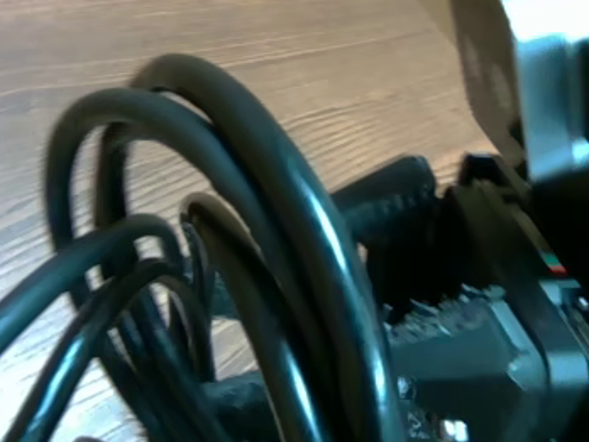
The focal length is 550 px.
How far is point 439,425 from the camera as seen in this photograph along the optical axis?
10.5 centimetres

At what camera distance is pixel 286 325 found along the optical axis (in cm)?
7.3

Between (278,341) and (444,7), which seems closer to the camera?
(278,341)

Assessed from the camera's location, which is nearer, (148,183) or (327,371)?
(327,371)

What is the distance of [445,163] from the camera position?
734 mm

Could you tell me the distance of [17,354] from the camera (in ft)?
1.379

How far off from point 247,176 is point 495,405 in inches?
2.55

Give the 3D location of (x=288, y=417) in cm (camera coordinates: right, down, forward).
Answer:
(-0.1, 2.4, 6.7)

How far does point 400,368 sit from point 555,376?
0.096ft

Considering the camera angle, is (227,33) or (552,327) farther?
(227,33)

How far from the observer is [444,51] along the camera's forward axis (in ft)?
2.863

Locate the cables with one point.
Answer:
(298, 263)

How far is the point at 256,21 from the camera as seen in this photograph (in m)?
0.707

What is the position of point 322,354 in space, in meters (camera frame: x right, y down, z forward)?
(0.004, 0.017, 0.070)

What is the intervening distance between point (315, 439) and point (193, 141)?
1.63 inches

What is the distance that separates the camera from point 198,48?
2.108 feet

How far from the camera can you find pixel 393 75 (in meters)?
0.779
